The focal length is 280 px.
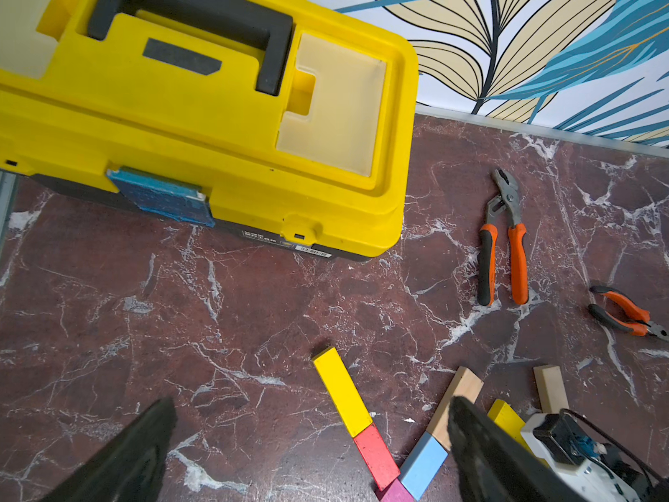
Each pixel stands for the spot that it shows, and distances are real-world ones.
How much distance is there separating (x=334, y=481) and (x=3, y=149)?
15.99 inches

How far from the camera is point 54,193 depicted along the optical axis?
0.293m

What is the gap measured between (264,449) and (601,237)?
594 mm

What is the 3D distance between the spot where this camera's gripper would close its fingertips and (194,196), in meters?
0.153

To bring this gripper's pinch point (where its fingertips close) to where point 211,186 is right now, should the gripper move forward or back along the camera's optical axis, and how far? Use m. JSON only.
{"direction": "forward", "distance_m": 0.094}

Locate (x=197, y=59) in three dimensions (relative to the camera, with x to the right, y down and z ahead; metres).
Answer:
(-0.093, -0.121, 0.181)

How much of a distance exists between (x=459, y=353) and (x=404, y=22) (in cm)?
40.1

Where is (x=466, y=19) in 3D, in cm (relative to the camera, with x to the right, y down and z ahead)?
(15.7, -26.3, 35.4)

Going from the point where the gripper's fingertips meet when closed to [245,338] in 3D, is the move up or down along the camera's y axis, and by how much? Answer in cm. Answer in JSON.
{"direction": "down", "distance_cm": 4.6}

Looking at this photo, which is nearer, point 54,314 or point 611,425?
point 54,314

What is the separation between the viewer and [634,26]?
1.241 feet

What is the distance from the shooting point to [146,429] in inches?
2.95

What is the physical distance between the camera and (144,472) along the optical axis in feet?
0.251

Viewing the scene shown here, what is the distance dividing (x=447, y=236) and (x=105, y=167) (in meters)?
0.402

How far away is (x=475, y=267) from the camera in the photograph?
1.397 feet

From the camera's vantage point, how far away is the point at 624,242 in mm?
514

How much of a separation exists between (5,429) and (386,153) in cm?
42.6

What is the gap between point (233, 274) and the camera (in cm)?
33.1

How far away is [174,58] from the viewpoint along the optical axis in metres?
0.177

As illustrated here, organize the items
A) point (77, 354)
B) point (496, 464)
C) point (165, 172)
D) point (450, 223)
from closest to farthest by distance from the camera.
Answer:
point (496, 464)
point (165, 172)
point (77, 354)
point (450, 223)

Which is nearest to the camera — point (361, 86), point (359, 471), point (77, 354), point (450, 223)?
point (361, 86)

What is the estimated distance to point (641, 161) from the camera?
56.6cm

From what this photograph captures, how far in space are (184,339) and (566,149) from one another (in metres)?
0.660

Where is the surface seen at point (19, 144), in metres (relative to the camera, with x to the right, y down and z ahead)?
(-0.202, -0.064, 0.162)

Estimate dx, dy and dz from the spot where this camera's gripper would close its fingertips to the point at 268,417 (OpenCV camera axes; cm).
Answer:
(-6.8, 12.6, 21.8)

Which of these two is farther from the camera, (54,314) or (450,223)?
(450,223)

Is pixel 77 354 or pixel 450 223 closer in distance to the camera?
pixel 77 354
